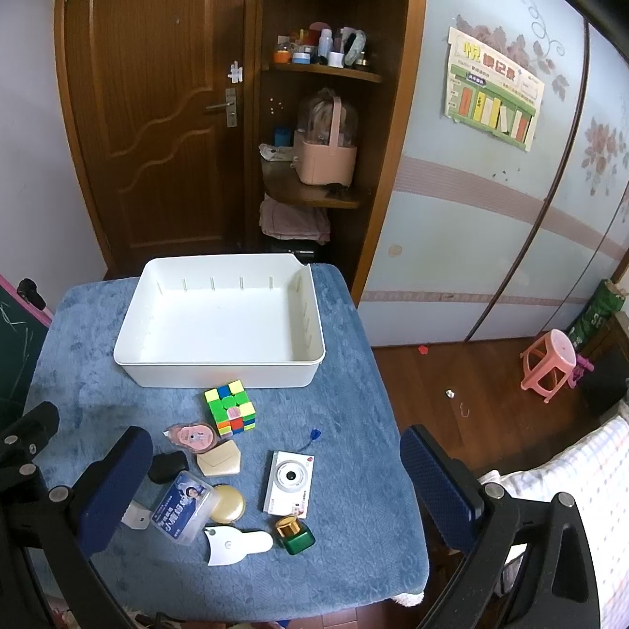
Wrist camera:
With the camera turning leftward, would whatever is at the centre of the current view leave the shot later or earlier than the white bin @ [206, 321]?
Earlier

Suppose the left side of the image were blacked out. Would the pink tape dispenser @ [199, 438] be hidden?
Yes

